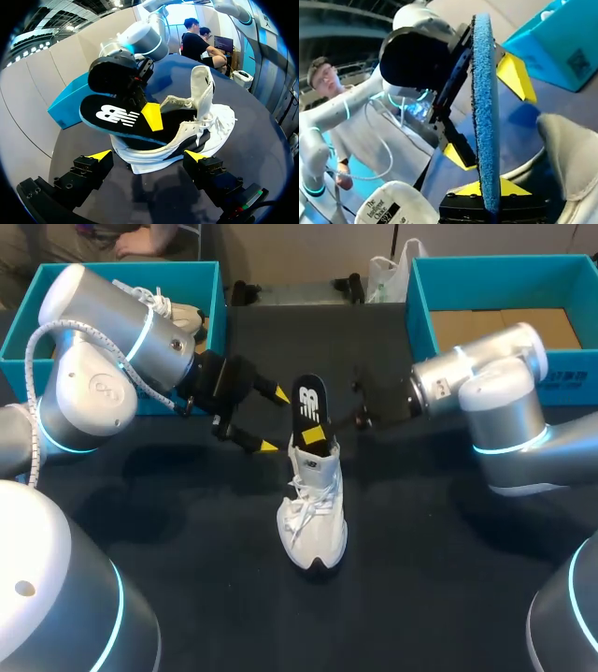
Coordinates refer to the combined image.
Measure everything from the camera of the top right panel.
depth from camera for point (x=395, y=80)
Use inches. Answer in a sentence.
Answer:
Point (x=395, y=80) appears at a camera distance of 7.1 in.
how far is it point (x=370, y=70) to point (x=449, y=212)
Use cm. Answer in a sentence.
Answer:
The distance of point (x=370, y=70) from point (x=449, y=212) is about 639.8 cm.
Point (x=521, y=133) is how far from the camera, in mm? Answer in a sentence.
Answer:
In this image, the depth of point (x=521, y=133) is roughly 304 mm.
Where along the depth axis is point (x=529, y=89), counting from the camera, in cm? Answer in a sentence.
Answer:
From where the picture was taken, point (x=529, y=89) is about 10.7 cm away.
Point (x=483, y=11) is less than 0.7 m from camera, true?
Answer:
no
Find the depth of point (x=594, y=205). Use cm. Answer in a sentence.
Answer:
Looking through the camera, point (x=594, y=205) is about 4.7 cm away.
